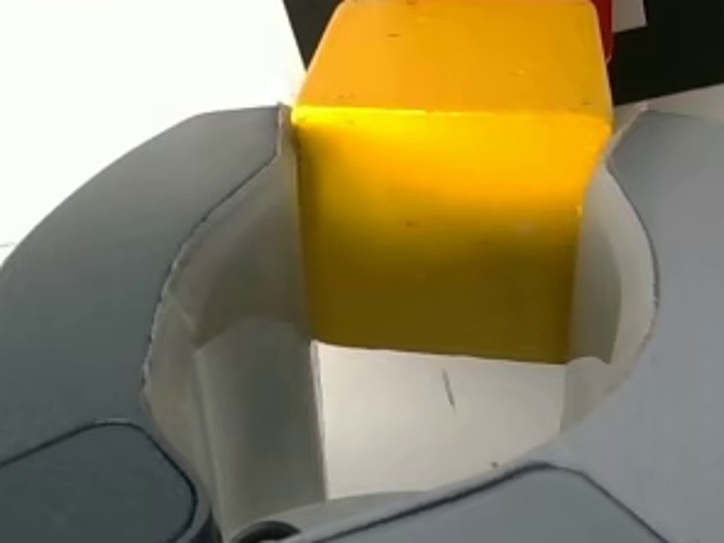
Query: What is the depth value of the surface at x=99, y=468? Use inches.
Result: about 2.8in
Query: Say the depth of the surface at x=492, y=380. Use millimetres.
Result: about 277mm
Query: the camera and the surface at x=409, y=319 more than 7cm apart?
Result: yes
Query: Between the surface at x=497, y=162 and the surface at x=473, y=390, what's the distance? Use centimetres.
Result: about 17.3cm
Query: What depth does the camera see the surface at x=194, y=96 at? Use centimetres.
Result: about 23.9cm
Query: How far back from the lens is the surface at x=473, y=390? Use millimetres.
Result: about 280mm
